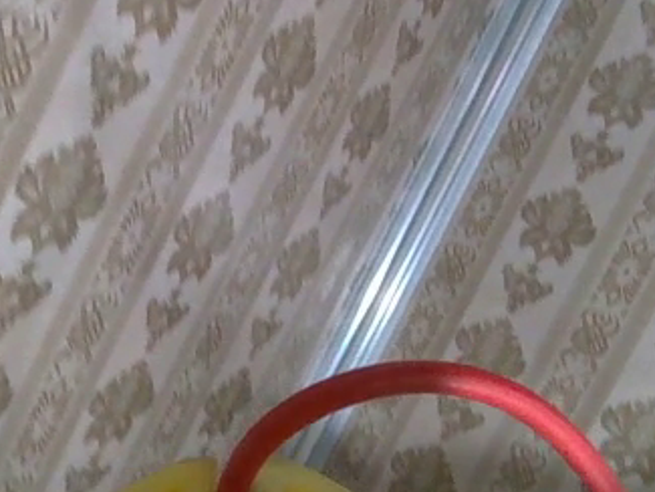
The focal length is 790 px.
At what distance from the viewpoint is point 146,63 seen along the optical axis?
0.432 m

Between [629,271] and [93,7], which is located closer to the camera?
[93,7]

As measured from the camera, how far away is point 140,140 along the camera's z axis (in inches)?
17.91

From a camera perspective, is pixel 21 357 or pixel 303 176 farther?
pixel 303 176

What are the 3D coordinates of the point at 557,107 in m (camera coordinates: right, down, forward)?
(0.213, -0.130, 0.765)

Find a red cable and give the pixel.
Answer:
(436, 374)

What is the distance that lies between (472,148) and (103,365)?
42.6 cm

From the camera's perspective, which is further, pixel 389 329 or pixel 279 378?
pixel 389 329

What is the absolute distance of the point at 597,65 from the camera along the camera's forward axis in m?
0.754

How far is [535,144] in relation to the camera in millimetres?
768

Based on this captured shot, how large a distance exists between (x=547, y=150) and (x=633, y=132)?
0.074 meters

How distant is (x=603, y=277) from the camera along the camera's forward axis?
727 mm

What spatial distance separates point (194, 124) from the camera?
488 millimetres

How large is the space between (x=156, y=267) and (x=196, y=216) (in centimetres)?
4.4

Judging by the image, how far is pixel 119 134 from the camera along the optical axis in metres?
0.440

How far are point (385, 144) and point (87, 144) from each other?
0.342 meters

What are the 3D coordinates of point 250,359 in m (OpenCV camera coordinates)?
(-0.067, 0.098, 0.681)

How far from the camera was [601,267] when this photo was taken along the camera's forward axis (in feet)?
2.393
